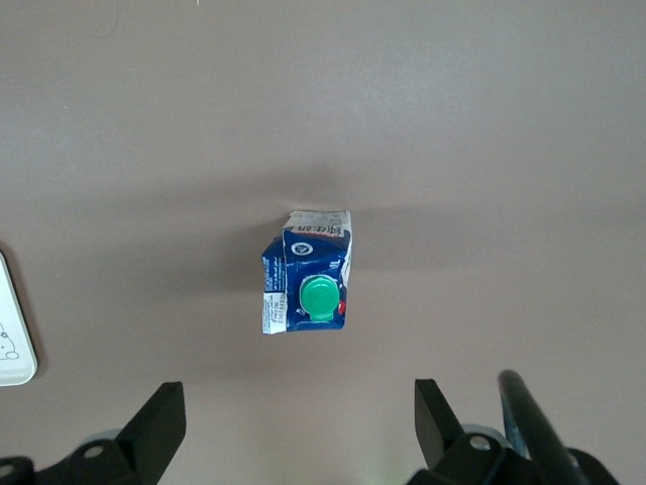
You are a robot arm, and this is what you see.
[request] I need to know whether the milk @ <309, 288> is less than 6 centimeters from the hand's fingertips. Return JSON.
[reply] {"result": false}
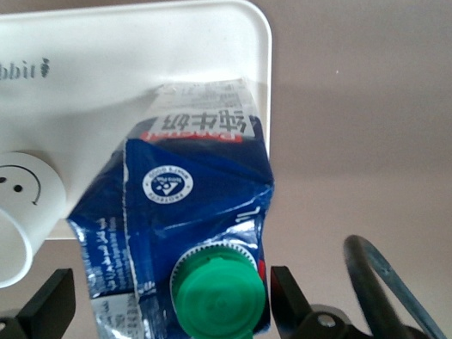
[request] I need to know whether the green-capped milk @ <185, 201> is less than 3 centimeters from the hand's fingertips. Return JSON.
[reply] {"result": false}
